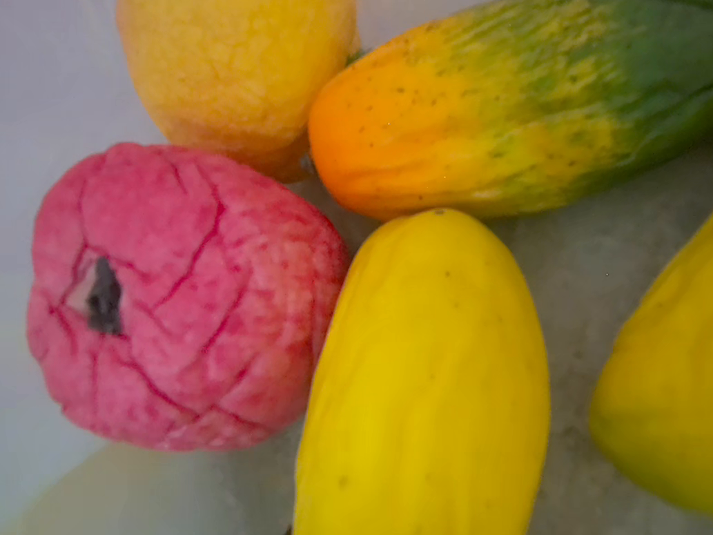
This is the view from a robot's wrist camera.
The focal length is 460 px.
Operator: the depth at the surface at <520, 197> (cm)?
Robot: Around 9.6 centimeters
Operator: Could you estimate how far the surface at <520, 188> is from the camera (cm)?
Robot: Around 9.4 centimeters
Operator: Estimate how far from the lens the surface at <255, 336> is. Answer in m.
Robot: Around 0.091 meters
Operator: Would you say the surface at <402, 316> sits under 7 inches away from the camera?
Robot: Yes
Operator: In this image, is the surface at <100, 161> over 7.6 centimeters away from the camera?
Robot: Yes
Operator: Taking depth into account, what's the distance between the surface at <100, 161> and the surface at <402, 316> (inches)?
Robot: Around 2.7 inches
